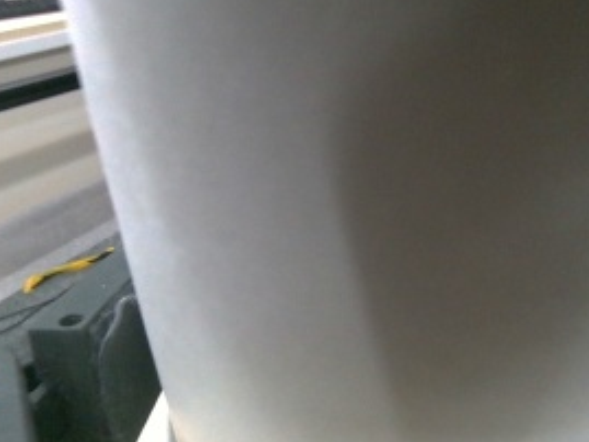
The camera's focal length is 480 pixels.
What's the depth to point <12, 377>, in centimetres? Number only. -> 6.6
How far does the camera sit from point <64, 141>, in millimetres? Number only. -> 1502
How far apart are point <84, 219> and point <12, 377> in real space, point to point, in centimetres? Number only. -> 189.0
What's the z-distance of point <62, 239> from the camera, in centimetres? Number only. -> 174.7
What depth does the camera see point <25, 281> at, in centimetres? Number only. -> 153.9
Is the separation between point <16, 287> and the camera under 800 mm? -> no
